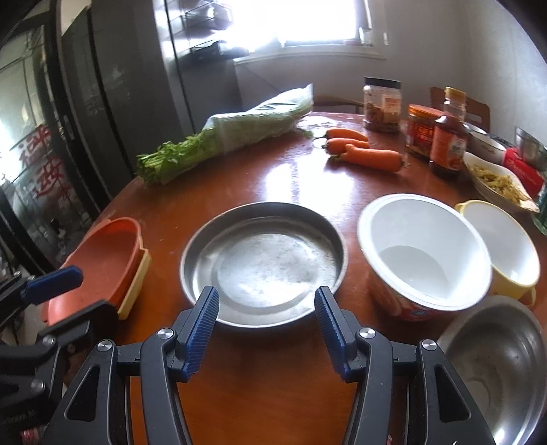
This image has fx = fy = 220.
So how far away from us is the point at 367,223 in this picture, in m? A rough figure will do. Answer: 0.14 meters
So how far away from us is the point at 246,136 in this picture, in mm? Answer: 398 millimeters
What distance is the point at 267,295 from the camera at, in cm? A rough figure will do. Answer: 17 centimeters
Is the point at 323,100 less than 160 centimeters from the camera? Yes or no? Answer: yes
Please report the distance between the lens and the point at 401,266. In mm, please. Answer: 169 millimeters
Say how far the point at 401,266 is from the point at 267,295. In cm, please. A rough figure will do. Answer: 12 centimeters
